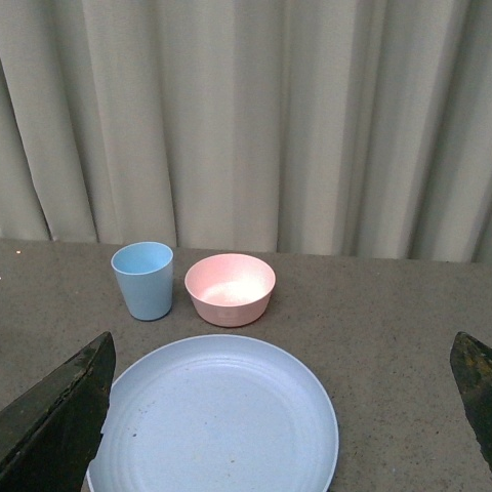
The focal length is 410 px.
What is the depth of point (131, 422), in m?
0.39
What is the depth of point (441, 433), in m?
0.39
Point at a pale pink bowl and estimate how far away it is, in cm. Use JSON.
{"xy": [231, 286], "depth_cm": 58.8}
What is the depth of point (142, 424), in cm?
39.1
